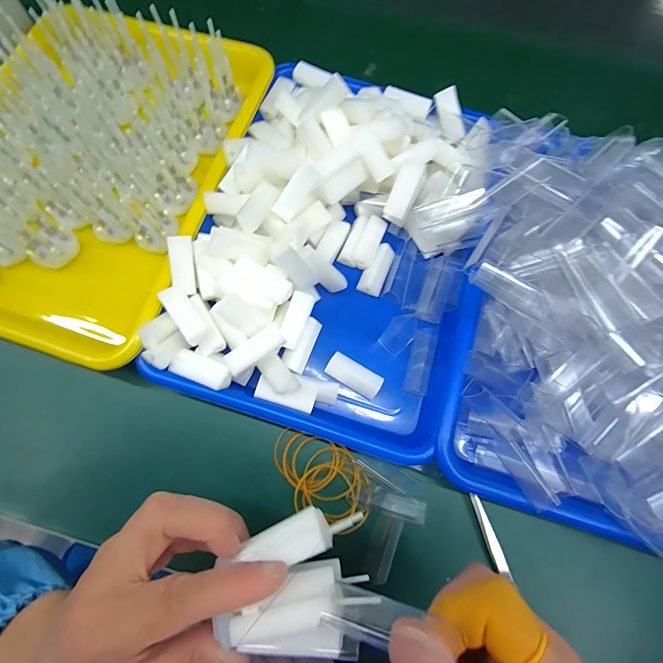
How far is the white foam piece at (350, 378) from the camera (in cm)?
30.0
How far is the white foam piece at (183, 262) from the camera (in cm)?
28.6
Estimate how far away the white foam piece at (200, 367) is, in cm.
27.7
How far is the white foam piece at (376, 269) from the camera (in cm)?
32.5
